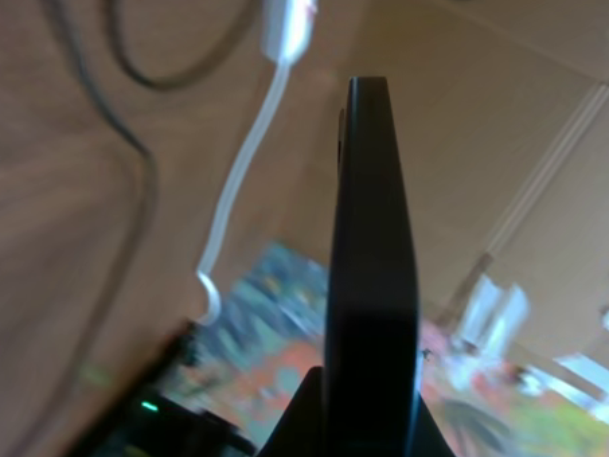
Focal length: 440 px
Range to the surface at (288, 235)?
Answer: 104.0 centimeters
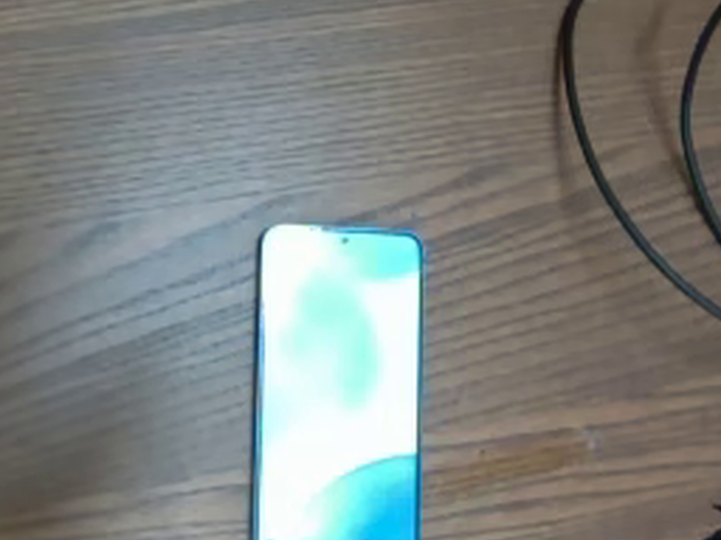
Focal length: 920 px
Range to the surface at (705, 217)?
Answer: 49.0 centimeters
